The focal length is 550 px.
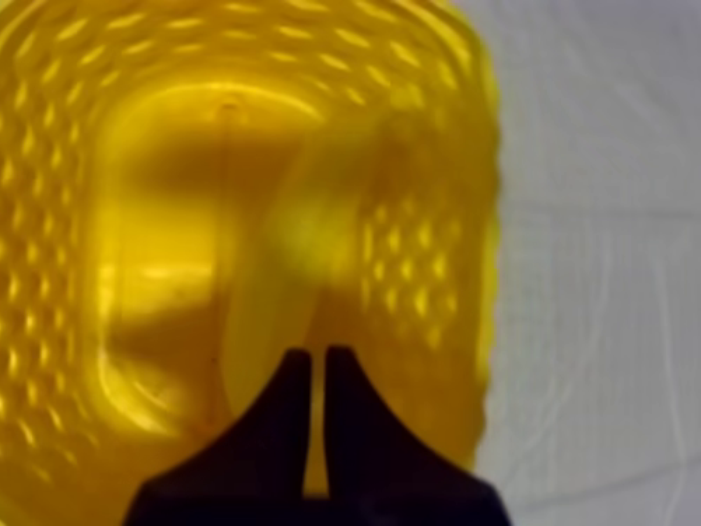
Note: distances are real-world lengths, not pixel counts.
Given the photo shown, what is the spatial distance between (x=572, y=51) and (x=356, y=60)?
169mm

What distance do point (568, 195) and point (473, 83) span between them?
0.453ft

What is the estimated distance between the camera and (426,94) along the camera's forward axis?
0.216 m

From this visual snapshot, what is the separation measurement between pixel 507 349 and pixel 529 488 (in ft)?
0.282

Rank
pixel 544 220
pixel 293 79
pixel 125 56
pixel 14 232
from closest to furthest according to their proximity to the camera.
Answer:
pixel 14 232 < pixel 125 56 < pixel 293 79 < pixel 544 220

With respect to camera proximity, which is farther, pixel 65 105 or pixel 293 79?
pixel 293 79

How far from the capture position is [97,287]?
24.0 centimetres

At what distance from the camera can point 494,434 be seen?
0.922ft

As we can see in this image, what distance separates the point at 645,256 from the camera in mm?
310

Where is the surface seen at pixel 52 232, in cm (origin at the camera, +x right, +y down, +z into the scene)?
(-12.5, -1.3, 20.4)

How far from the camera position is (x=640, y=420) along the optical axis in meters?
0.302

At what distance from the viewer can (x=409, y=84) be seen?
22.1 centimetres

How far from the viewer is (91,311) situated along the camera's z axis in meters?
0.233

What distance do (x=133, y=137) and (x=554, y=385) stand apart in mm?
262

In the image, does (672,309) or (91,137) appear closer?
(91,137)

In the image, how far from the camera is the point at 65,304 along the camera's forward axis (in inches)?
8.38

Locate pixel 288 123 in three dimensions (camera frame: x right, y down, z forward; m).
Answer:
(-0.030, -0.069, 0.263)
